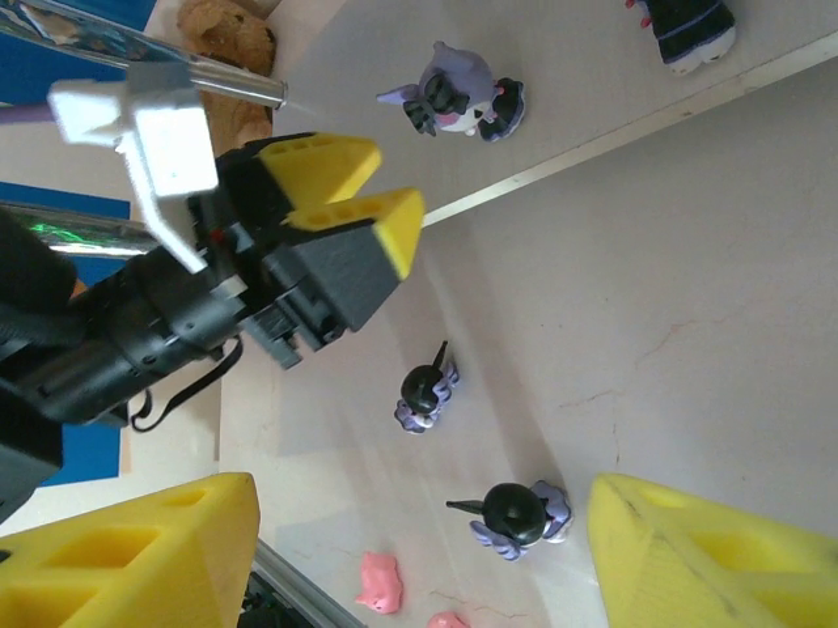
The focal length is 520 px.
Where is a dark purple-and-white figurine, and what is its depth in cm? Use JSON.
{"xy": [428, 385], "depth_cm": 35.6}
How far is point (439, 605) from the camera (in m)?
0.378
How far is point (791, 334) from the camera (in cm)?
21.5
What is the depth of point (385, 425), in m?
0.444
